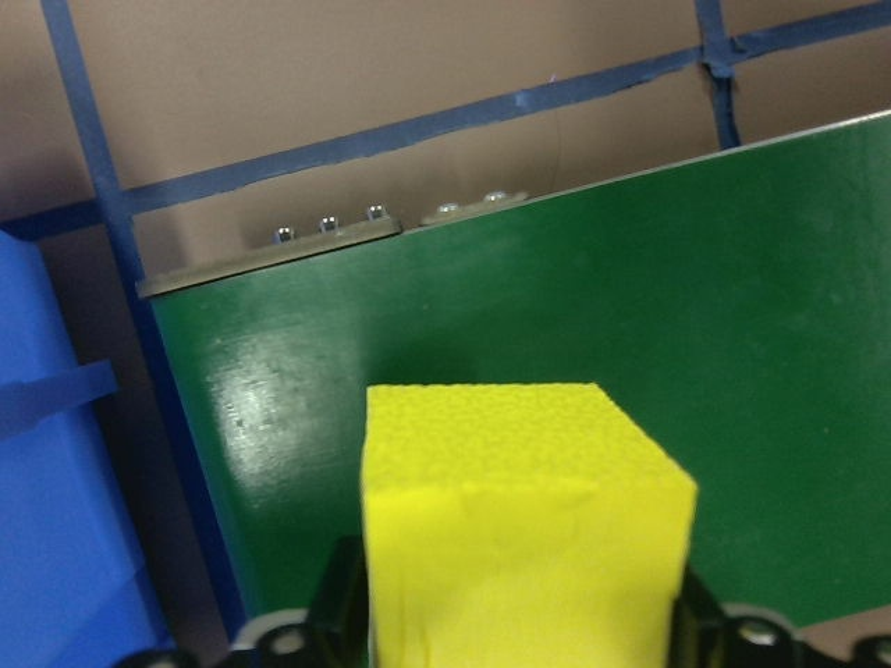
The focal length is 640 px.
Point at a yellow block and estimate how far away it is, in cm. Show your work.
Position in the image: (524, 514)
Edge pixels: (364, 526), (691, 526)
Apparent span = 691 − 364 = 327 px
Actual span ≈ 6.3 cm
Distance from the camera = focal length × actual span / apparent span = 640 × 6.3 / 327 = 12.3 cm
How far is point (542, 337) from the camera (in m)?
0.19
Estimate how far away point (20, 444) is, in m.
0.21
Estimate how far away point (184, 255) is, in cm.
25.7
